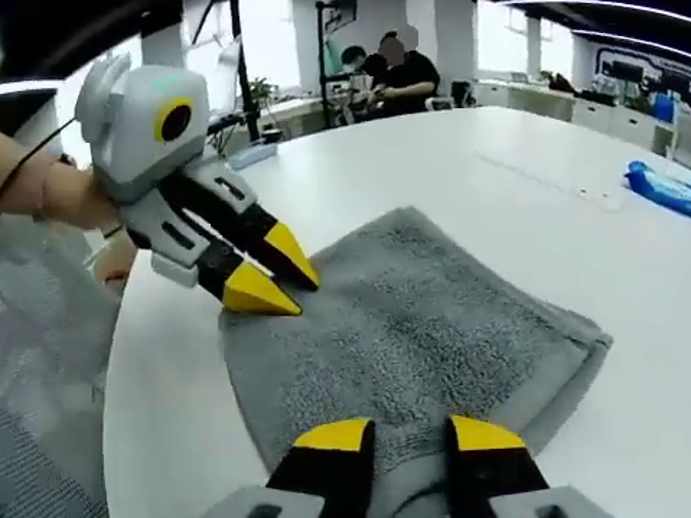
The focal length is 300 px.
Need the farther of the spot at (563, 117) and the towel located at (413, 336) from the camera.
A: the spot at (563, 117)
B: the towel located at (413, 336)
A
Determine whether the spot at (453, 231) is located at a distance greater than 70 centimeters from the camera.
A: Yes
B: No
B
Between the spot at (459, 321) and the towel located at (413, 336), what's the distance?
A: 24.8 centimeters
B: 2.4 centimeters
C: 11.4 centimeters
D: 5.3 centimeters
B
